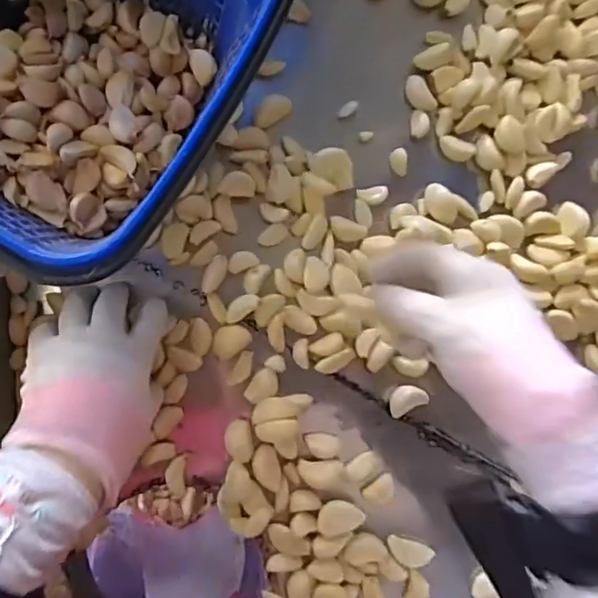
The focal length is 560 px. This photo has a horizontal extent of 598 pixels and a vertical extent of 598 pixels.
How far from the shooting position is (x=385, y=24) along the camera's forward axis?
21.27 inches

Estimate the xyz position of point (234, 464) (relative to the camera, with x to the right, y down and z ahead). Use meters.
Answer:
(-0.056, 0.125, 0.448)

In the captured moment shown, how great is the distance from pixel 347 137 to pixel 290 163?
64 mm

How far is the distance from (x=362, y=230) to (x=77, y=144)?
0.775ft

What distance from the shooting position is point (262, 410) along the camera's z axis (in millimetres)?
451

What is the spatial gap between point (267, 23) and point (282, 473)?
0.331 metres

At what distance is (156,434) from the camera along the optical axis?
0.439m

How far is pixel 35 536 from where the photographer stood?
0.279m

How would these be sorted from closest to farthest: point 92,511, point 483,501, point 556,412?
point 92,511
point 556,412
point 483,501

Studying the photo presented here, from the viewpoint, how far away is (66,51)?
0.386 m

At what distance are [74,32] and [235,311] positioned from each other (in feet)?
0.825

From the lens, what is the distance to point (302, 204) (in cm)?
46.5

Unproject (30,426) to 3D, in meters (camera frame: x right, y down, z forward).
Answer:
(-0.156, 0.073, 0.305)

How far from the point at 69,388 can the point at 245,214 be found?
0.689ft

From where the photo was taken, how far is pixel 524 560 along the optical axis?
36.4 centimetres

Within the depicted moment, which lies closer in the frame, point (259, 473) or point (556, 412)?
point (556, 412)

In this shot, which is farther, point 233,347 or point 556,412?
point 233,347

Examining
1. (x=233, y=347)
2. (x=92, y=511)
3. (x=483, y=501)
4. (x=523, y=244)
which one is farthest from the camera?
(x=523, y=244)

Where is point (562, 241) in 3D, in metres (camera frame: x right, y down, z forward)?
(0.199, -0.051, 0.512)

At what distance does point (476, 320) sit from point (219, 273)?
186 millimetres

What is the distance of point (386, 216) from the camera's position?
0.485 m

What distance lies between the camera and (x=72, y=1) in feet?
1.300

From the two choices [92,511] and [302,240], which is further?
[302,240]
